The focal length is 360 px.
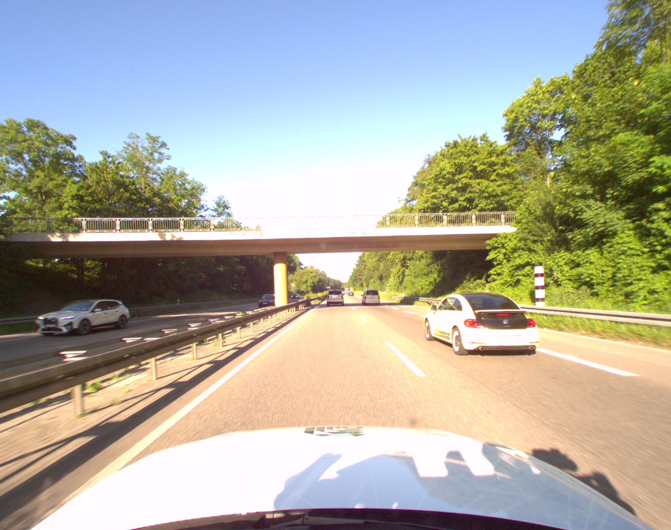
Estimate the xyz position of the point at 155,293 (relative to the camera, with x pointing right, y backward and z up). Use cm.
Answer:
(-2227, -4373, -349)

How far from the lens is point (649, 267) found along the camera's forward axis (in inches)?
530

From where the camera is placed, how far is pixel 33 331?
18.5m

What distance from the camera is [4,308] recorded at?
2191 centimetres

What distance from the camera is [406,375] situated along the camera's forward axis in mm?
6305

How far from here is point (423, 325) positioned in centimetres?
1540

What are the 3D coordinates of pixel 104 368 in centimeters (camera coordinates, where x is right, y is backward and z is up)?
(-310, -467, -137)

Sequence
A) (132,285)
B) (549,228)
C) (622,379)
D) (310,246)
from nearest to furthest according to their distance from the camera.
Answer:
(622,379)
(549,228)
(310,246)
(132,285)

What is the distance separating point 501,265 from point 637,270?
1192 cm

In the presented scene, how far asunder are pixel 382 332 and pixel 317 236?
1401 centimetres

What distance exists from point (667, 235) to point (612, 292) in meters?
2.92

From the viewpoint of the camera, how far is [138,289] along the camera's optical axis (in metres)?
36.8

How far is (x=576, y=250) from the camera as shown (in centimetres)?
1809

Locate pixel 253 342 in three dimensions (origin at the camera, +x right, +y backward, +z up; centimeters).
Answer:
(-257, -1099, -237)

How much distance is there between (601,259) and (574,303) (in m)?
2.70

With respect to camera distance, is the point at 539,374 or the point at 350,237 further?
the point at 350,237

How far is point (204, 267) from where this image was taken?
54.8 metres

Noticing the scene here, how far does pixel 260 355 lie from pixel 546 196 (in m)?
19.2

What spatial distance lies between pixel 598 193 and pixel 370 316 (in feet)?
41.2

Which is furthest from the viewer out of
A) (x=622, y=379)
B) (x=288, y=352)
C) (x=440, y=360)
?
(x=288, y=352)

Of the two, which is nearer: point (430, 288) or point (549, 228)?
point (549, 228)

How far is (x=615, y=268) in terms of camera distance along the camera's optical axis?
48.9ft

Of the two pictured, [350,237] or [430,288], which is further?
[430,288]
